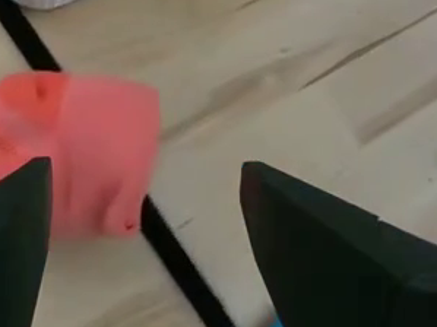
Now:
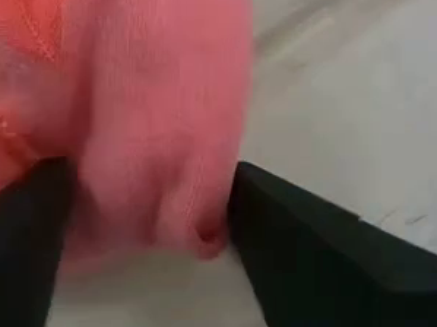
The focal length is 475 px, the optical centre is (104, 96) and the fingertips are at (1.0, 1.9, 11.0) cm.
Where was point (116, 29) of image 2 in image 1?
[85, 123]
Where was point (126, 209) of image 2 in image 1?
[86, 212]
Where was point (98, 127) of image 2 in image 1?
[73, 168]
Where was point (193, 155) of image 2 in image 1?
[121, 188]
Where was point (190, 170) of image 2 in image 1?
[120, 196]
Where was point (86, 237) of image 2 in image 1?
[68, 229]
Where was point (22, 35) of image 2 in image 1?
[37, 119]
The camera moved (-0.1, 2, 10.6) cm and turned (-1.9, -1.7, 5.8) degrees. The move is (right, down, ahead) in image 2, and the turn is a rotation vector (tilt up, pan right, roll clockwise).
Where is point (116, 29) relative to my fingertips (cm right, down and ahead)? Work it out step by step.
In image 1: (85, 123)
Lens distortion: small
Without the rotation = (85, 123) rotated by (1.9, 1.7, -5.8) degrees = (101, 108)
Shift in y = 108 - 29 = 79 px
Pixels from centre = 108 - 96 = 12 px
Depth = (focal length * move down - pixels from centre * move ahead) / shift = (475 * 2 - 12 * 10.6) / 79 = (950 - 127.2) / 79 = 822.8 / 79 = 10.4 cm
Right of the camera = (x - centre x) * depth / focal length = (116 - 104) * 10.4 / 475 = 0.3 cm
Down from the camera = (y - centre y) * depth / focal length = (29 - 96) * 10.4 / 475 = -1.5 cm
From the fingertips = (right, down, depth) - fingertips = (0.3, -1.5, 10.4) - (1.0, 1.9, 11.0) = (-0.7, -3.4, -0.6) cm
Would the fingertips close on that exact spot? no
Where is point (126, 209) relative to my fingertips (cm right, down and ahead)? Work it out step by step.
In image 1: (86, 212)
Lens distortion: small, but the point shifts too little to triangulate reliably
Depth by eye ≈ 9.8 cm
Right of the camera = (x - centre x) * depth / focal length = (126 - 104) * 9.8 / 475 = 0.5 cm
Down from the camera = (y - centre y) * depth / focal length = (209 - 96) * 9.8 / 475 = 2.3 cm
From the fingertips = (right, down, depth) - fingertips = (0.5, 2.3, 9.8) - (1.0, 1.9, 11.0) = (-0.5, 0.4, -1.2) cm
Would the fingertips close on that exact spot? yes
